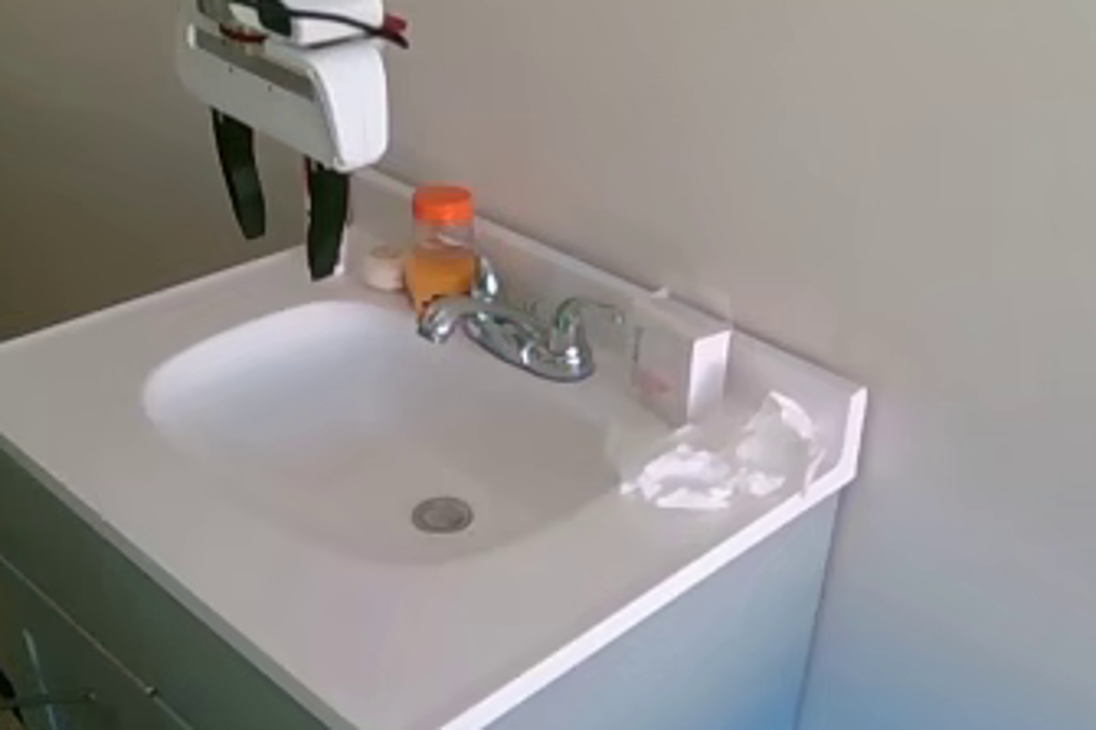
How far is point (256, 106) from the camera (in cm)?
86.0
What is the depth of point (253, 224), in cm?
95.6
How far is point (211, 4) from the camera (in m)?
0.804
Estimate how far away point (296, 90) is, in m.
0.820
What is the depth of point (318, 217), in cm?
87.6
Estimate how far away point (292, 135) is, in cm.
84.3
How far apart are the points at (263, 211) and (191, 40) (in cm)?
12.7
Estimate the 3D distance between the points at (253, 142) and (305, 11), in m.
0.175
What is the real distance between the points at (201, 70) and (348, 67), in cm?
16.0
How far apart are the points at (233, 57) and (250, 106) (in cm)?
3.3
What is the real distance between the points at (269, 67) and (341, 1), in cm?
8.1
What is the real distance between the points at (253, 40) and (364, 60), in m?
0.080
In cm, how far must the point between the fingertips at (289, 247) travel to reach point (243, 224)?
4.3
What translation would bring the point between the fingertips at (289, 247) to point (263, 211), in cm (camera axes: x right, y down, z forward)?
-2.4, -3.1, 1.8
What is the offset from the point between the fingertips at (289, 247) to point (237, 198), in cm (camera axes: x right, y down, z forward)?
-3.9, -3.6, 0.2
